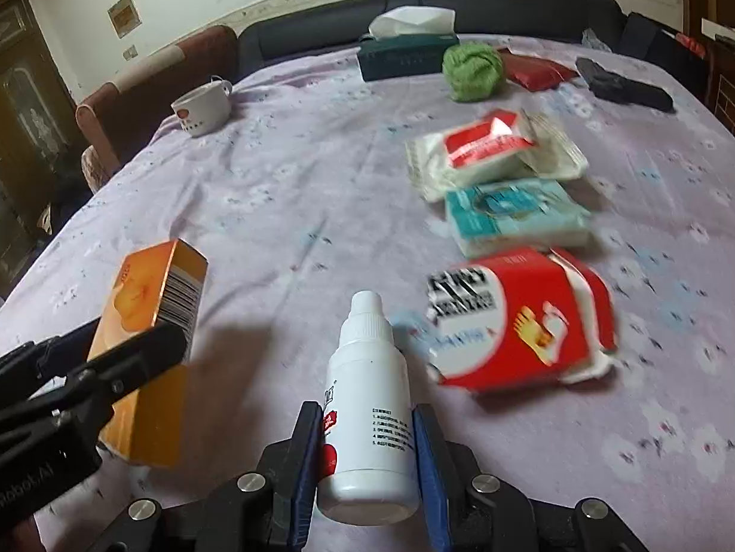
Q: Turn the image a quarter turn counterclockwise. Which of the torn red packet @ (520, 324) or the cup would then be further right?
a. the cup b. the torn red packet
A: b
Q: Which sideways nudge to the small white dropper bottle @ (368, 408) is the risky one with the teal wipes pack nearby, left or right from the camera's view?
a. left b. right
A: b
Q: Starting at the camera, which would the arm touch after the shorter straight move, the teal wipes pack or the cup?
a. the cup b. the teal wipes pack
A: b
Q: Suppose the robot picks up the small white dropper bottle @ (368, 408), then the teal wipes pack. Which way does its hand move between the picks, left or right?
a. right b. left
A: a
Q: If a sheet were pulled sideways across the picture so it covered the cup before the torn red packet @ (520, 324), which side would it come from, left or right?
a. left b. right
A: a
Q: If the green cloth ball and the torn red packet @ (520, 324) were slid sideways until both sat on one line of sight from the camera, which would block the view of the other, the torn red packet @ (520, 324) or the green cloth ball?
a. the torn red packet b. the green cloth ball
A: a
